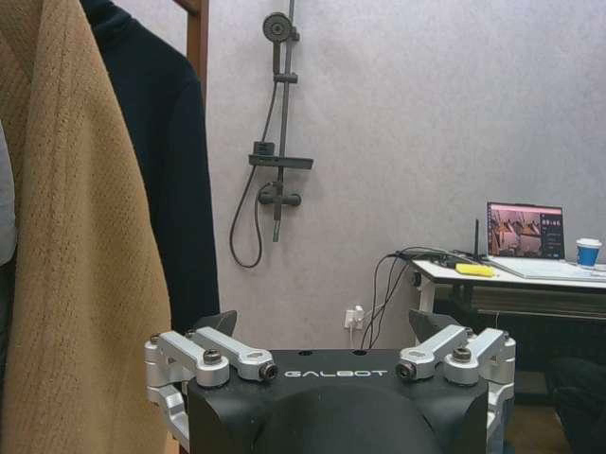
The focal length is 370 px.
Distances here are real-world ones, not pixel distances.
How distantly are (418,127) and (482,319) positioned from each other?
89.4 centimetres

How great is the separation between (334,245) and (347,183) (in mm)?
302

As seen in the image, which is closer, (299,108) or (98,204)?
(98,204)

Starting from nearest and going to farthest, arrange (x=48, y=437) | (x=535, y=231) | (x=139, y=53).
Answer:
(x=48, y=437)
(x=139, y=53)
(x=535, y=231)

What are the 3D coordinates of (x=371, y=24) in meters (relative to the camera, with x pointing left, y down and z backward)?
(-0.303, -0.936, -1.666)

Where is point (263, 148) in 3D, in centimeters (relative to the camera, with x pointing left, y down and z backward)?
(17.5, -35.9, -161.5)

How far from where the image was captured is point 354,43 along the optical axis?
1677 mm

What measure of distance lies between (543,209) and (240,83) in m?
1.443

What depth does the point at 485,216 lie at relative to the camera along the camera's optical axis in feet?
5.810

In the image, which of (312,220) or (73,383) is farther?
(312,220)

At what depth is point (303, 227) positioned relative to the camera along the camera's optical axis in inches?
69.81

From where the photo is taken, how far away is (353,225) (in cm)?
177.4

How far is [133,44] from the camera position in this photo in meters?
0.513

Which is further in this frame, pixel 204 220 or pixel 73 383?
pixel 204 220

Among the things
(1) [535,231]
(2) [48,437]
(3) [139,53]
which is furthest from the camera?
(1) [535,231]

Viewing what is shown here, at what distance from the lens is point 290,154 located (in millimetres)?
1734

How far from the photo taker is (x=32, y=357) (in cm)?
29.2

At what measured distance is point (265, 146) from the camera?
5.294 feet

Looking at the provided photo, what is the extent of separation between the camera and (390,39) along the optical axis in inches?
65.92

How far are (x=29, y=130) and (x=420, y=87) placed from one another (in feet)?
5.556

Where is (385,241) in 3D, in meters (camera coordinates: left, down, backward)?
(-0.389, 0.047, -1.783)

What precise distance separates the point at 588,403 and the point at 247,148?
1.559 m

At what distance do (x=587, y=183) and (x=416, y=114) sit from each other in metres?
0.886
